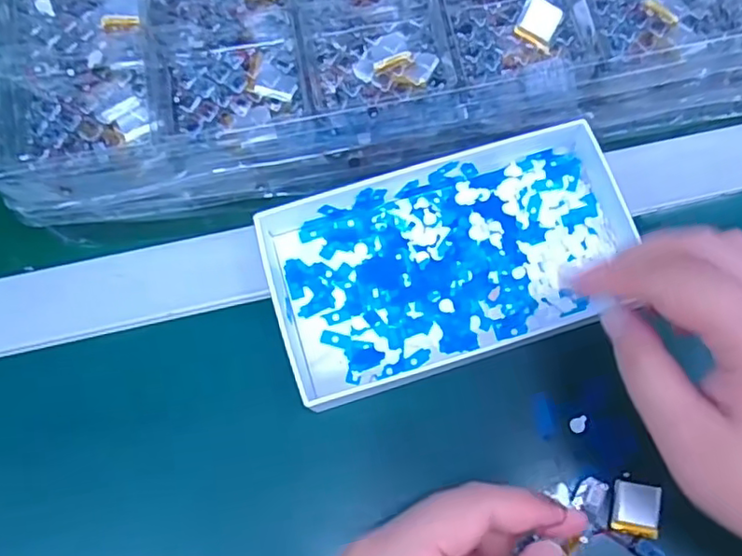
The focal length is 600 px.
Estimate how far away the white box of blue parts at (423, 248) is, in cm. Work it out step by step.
Edge pixels: (278, 322), (630, 212)
Actual size ≈ 18.3 cm
Apparent size = √((630 - 278)² + (322 - 212)²) = 369 px
Distance from the camera = focal length · actual size / apparent size = 600 · 18.3 / 369 = 29.8 cm
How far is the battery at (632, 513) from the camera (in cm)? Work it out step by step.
Edge pixels: (639, 483), (633, 536)
Actual size ≈ 2.4 cm
Apparent size = √((639 - 633)² + (536 - 483)²) = 53 px
Distance from the camera = focal length · actual size / apparent size = 600 · 2.4 / 53 = 27.2 cm
